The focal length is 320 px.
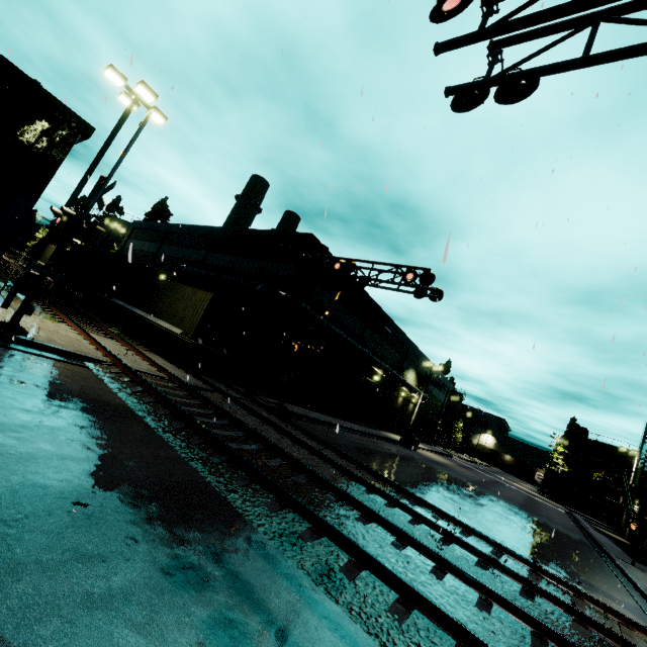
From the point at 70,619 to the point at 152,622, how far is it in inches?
24.8

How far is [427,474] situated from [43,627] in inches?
797

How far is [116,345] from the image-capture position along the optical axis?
48.0 ft

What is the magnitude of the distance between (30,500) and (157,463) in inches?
88.4

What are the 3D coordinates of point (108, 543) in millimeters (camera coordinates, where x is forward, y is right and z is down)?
(3465, -2301, 2355)

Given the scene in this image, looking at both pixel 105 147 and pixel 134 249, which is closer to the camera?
pixel 105 147

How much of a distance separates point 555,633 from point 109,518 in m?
6.74

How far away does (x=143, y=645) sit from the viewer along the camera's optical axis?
2588 mm

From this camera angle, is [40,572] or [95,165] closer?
[40,572]

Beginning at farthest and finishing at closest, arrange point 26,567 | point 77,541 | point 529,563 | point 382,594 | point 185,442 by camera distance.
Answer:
point 529,563 > point 185,442 > point 382,594 > point 77,541 > point 26,567

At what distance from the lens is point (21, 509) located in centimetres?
341

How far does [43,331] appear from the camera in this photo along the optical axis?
10.9 meters

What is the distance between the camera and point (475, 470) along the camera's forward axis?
44.8 meters

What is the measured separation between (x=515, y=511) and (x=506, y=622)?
19.6 meters

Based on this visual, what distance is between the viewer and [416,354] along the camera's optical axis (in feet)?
132

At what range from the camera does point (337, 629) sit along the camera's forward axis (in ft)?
12.1

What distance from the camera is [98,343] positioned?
1213cm

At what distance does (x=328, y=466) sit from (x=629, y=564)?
19697mm

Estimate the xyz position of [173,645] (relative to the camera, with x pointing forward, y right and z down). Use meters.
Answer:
(2.69, -1.25, 2.68)

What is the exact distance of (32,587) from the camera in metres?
2.65

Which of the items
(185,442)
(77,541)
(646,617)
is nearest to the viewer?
(77,541)

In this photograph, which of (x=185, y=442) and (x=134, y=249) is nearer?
(x=185, y=442)

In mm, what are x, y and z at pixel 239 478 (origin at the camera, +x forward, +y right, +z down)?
(6199, -1618, 2974)
